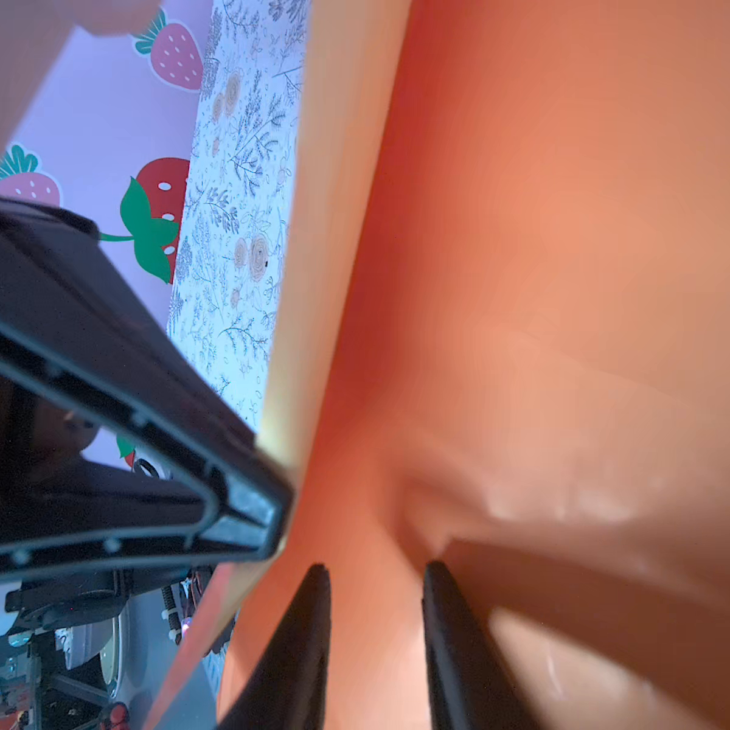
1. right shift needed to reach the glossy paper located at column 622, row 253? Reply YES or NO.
YES
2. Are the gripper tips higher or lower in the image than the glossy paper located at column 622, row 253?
lower
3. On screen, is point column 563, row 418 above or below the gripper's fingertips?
above
